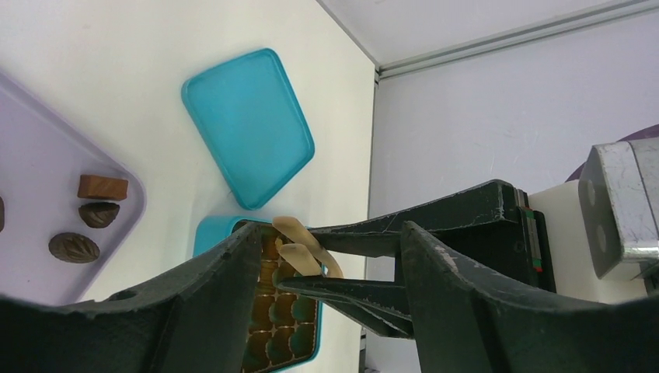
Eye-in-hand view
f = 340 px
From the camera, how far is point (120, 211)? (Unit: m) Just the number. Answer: 0.32
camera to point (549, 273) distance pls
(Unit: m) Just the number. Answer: 0.15
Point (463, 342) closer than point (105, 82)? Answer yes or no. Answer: yes
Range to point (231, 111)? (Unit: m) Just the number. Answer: 0.44
